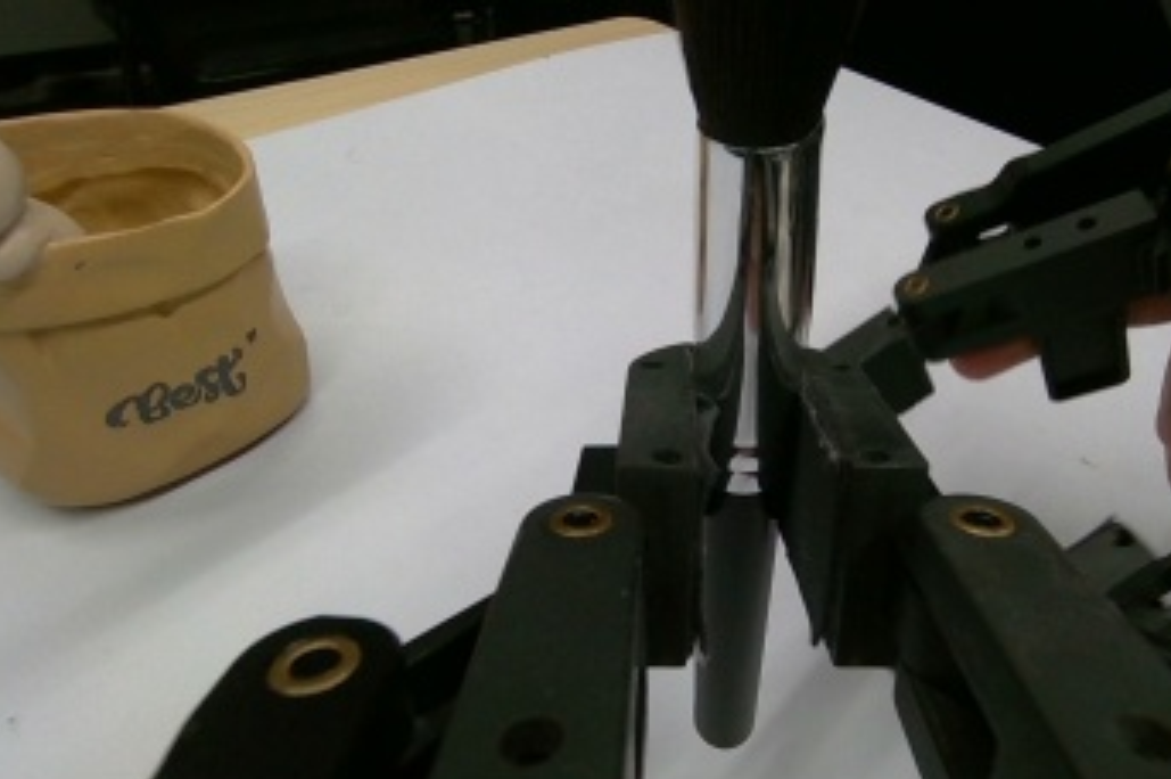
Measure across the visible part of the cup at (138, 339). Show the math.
Actual size ≈ 10.4 cm
Endpoints: (138, 111), (138, 497)
Size in the image = 497 − 111 = 386 px
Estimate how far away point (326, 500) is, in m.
0.209
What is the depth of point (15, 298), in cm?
15.4
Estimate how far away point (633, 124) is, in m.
0.418
